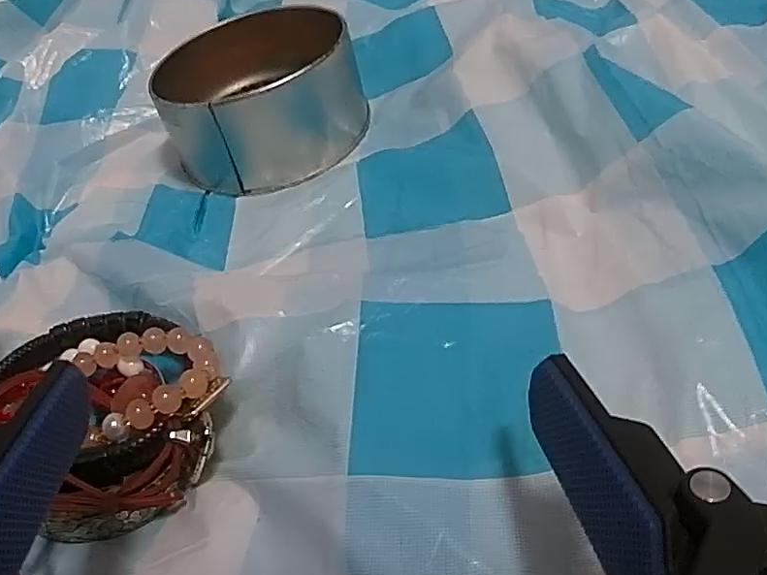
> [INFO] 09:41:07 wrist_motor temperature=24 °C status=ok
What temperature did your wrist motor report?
My wrist motor reported 24 °C.
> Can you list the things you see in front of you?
I see a round metal tin, a pile of bracelets and a blue and white checked tablecloth, with my gripper fingers at the edges.
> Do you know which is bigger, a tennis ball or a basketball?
A basketball is bigger than a tennis ball.
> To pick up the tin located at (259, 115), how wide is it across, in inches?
3.6 in.
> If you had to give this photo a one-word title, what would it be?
Tabletop
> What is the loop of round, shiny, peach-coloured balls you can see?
A beaded bracelet
